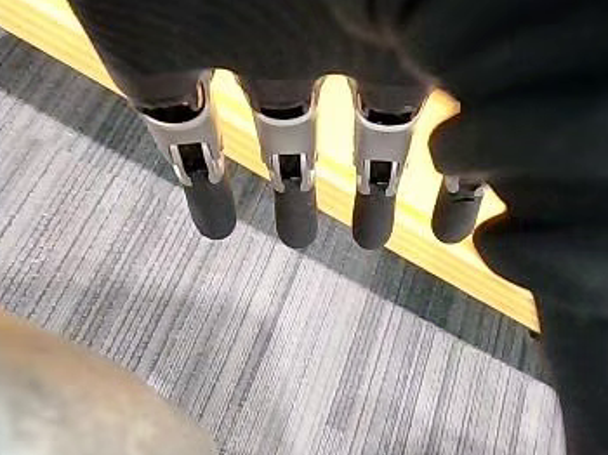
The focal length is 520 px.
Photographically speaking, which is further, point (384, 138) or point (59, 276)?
point (59, 276)

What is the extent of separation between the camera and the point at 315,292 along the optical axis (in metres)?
0.608

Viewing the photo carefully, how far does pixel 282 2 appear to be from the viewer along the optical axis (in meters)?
0.070

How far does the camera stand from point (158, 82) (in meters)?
0.094

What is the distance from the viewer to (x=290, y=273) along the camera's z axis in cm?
60.9

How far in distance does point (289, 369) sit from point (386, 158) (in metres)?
0.444

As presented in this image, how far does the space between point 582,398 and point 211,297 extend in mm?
532

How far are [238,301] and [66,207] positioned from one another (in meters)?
0.197

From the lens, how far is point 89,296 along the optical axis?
0.537 metres

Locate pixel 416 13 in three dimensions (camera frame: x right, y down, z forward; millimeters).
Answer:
(12, -22, 60)

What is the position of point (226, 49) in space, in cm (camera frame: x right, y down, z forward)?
(-1.1, -2.4, 8.1)

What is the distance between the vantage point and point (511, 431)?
61.3cm

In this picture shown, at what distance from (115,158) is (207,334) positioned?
0.217 metres

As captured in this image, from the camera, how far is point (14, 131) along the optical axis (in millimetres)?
591

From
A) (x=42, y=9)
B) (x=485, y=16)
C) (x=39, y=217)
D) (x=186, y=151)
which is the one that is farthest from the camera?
(x=39, y=217)

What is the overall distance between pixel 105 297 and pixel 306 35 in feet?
1.690

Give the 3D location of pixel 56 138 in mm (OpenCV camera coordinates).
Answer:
(-258, -88, 600)

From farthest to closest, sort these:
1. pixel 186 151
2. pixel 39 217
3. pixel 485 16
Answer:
1. pixel 39 217
2. pixel 186 151
3. pixel 485 16

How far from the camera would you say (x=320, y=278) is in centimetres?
61.7

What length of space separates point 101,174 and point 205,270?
5.83 inches

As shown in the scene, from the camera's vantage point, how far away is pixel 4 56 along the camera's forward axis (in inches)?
24.39

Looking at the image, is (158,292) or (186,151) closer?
(186,151)

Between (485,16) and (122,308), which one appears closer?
(485,16)
